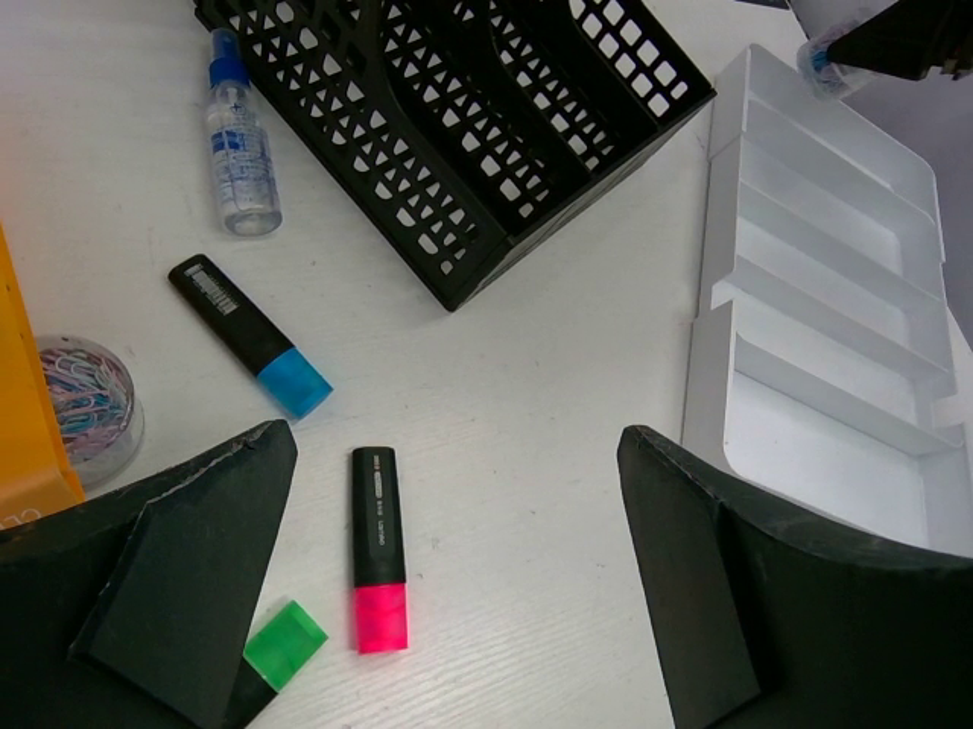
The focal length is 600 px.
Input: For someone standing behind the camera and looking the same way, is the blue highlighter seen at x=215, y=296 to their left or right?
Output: Left.
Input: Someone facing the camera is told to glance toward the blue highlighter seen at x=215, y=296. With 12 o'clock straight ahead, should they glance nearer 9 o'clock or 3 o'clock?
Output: 3 o'clock.
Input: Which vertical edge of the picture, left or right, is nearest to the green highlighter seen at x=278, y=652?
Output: Left.
